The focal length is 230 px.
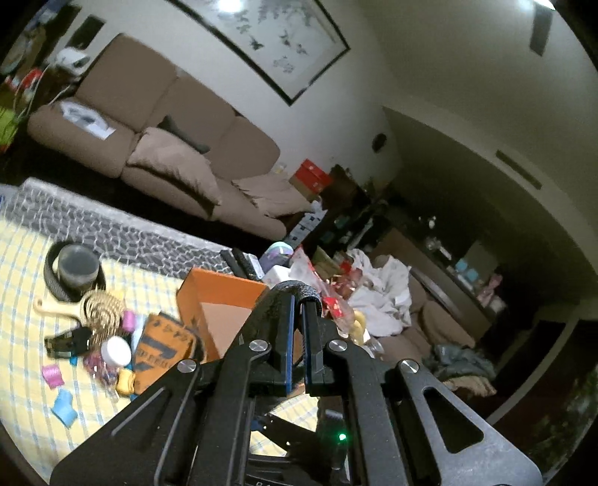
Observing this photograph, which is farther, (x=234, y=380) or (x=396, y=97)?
(x=396, y=97)

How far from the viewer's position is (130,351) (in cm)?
24.3

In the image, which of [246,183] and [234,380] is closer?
[234,380]

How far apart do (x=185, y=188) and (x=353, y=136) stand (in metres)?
2.150

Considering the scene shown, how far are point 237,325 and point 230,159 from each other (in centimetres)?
144.6

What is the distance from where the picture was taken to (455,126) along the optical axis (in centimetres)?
180.4

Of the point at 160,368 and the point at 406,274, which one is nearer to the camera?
the point at 160,368

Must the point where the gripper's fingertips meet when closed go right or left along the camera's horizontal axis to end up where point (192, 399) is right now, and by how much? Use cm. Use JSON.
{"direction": "left", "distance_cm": 3.3}

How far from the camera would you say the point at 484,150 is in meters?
1.590

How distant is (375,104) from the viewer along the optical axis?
7.489 feet

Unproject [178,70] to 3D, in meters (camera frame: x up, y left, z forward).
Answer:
(1.126, 0.772, 1.036)

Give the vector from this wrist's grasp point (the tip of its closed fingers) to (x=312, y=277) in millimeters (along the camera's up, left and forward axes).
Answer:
(-80, -49, 617)

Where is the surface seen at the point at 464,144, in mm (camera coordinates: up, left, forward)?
(998, -1694, 1730)

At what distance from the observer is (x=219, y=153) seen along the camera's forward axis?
5.066 feet

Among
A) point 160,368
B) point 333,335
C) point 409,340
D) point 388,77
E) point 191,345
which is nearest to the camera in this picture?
point 333,335

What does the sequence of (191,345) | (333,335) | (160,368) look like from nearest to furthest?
(333,335) < (160,368) < (191,345)

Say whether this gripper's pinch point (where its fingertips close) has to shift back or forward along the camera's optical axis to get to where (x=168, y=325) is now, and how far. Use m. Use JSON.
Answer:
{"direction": "forward", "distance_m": 0.145}

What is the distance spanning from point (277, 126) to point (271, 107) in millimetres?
207

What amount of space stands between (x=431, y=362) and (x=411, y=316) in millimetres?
464

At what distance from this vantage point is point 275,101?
1767 millimetres

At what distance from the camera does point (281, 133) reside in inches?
79.82

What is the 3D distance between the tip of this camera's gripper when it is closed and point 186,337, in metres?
0.263

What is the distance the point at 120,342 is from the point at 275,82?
2.074m

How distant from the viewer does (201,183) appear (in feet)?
3.467

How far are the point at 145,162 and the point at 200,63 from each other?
1.083 meters

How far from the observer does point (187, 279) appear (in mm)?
436

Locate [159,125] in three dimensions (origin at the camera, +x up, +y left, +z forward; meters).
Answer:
(0.755, 0.883, 1.145)
